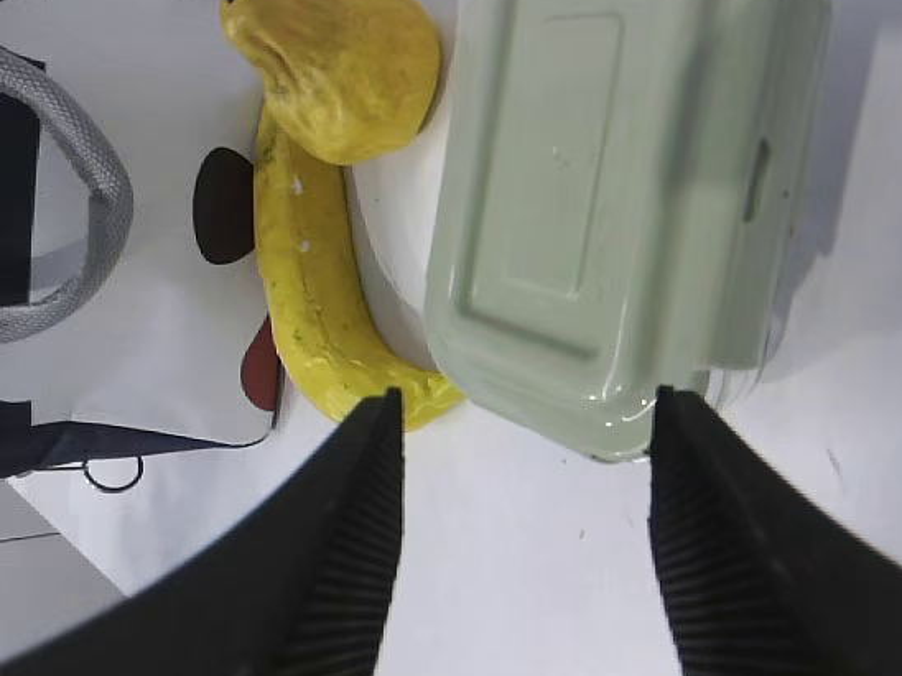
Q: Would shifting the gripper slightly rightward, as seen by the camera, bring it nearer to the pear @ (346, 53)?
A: No
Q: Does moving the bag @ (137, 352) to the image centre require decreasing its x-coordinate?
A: No
